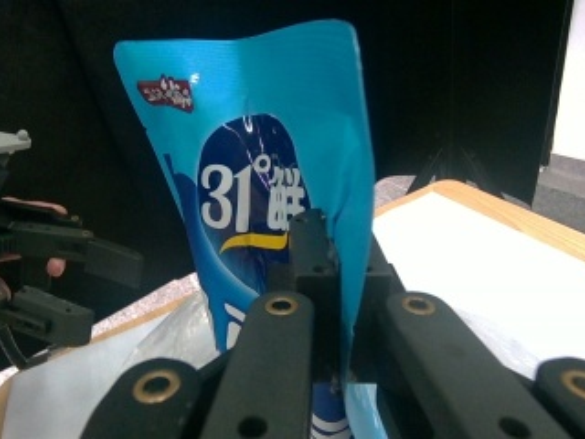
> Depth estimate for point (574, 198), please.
145.5 cm.
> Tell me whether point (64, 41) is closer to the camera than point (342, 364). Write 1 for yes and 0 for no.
0
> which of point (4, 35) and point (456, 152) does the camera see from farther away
Point (456, 152).
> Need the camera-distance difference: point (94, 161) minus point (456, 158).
-31.9 cm.
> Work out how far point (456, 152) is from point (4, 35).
130.5 cm.
